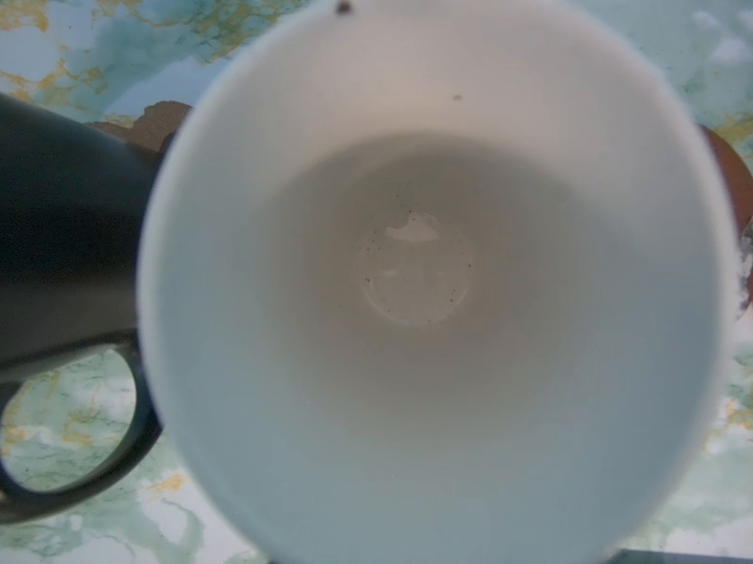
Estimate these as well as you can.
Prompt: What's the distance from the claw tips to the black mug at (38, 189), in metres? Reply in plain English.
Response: Straight-line range from the fingertips to the black mug at (38, 189): 0.109 m.

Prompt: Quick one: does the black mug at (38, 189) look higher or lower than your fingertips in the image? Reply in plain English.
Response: The black mug at (38, 189) is higher in the image.

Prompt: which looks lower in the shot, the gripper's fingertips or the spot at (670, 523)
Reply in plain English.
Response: In the shot, the spot at (670, 523) appears lower than the gripper's fingertips.

